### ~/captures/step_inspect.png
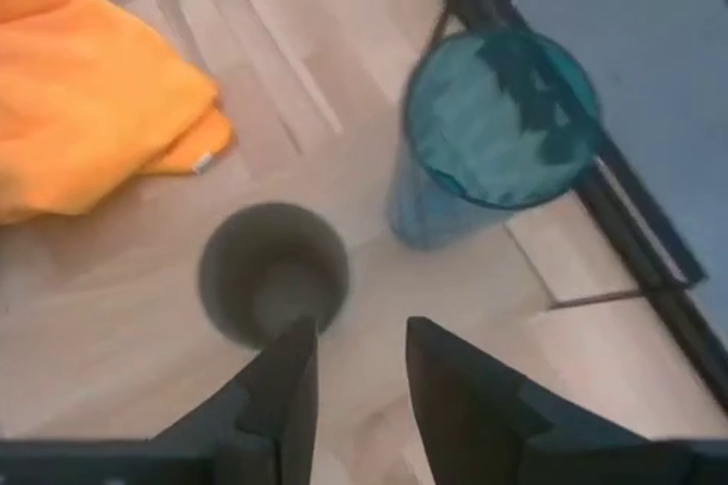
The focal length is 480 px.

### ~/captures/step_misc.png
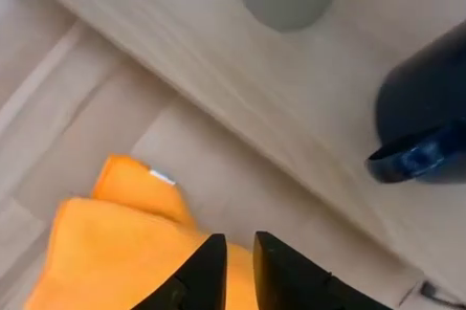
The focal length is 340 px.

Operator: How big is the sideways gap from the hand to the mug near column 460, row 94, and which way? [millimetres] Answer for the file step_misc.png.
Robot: right: 107
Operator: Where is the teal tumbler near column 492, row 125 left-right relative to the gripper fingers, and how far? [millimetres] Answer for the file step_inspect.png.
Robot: right: 95
